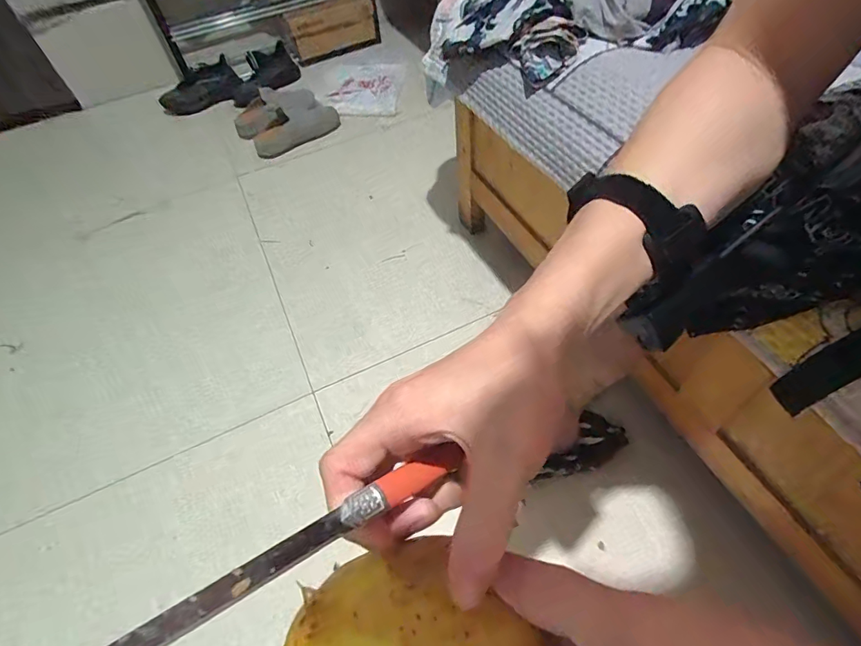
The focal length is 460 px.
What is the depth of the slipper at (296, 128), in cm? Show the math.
Edge pixels: (254, 145), (335, 109)
Actual span parallel to the image plane ≈ 28.6 cm
Span in the image = √((335 − 254)² + (145 − 109)²) = 89 px
Depth = focal length × actual span ÷ span in the image = 460 × 28.6 ÷ 89 = 147.8 cm
